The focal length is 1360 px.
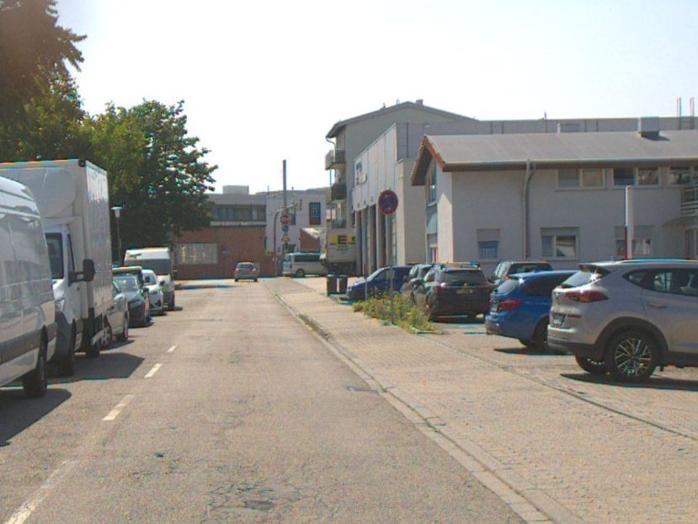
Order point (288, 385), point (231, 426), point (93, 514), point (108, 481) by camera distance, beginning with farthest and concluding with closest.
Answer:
point (288, 385) > point (231, 426) > point (108, 481) > point (93, 514)

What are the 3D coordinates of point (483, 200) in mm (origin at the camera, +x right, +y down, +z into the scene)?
(5634, -2442, 57654)

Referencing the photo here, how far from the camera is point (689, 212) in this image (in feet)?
188

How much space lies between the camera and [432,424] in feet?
47.9

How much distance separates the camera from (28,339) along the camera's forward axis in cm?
1571

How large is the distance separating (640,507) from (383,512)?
1722 mm

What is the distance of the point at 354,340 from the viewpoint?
29.2 metres

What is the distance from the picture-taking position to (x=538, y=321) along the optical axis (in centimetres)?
2486

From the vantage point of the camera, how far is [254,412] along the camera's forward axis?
15691 mm

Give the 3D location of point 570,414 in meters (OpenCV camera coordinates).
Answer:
(2.40, 1.59, 14.91)

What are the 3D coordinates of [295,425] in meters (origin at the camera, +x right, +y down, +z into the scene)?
(-0.58, 1.66, 14.43)

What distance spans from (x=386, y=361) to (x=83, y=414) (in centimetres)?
819

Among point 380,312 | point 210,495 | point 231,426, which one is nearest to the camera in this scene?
point 210,495

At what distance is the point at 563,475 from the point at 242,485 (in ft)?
8.16

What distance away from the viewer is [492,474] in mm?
10994

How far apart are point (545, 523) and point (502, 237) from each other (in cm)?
4923

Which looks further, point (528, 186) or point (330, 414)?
point (528, 186)

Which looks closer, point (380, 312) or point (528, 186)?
point (380, 312)

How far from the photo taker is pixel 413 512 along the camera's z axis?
9353 millimetres

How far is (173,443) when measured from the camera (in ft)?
41.8

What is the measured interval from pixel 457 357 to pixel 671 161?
37443mm

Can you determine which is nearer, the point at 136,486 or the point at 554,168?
the point at 136,486

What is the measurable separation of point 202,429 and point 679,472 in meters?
5.23
